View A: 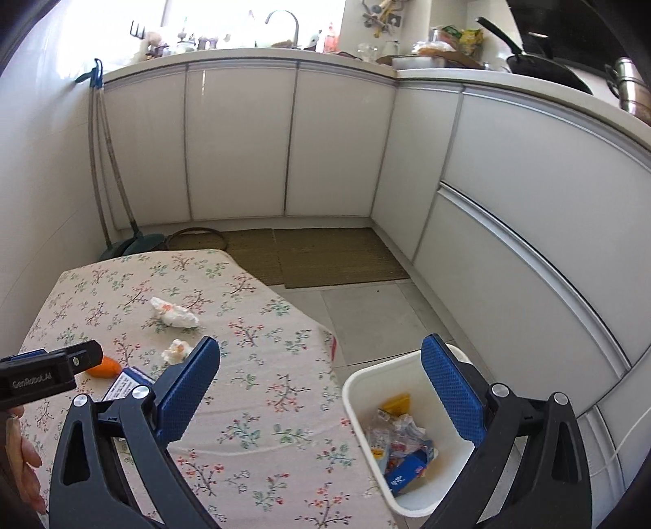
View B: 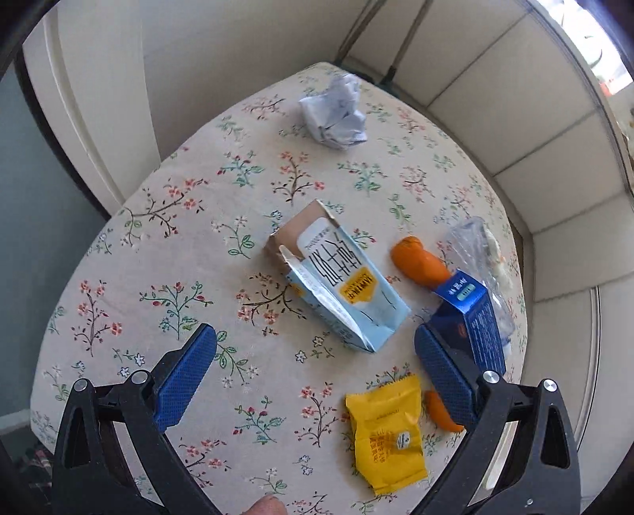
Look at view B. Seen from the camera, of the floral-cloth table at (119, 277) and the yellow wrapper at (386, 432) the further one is the yellow wrapper.
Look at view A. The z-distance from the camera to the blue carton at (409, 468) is 328mm.
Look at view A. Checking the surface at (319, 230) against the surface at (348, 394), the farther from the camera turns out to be the surface at (319, 230).
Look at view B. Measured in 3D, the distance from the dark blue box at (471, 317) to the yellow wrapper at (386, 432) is 127mm.
